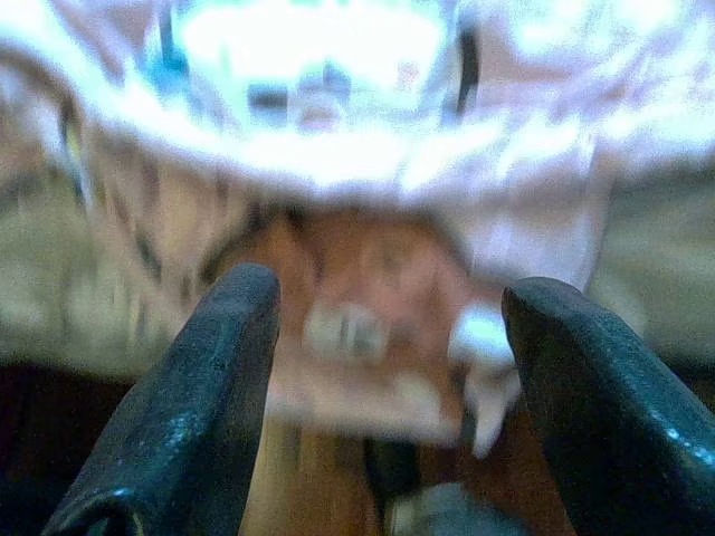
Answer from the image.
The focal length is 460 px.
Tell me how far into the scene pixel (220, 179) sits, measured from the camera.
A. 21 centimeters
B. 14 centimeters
A
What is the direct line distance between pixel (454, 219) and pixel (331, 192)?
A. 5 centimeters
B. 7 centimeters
B
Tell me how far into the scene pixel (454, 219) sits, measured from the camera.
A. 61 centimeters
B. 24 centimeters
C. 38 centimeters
B
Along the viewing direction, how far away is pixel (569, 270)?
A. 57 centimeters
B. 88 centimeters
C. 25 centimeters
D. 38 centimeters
C
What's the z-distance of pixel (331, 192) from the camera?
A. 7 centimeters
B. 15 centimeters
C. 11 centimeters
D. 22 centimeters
D
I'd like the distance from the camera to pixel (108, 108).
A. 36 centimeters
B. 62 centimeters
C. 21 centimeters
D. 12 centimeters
C
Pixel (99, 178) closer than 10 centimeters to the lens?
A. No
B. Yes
A
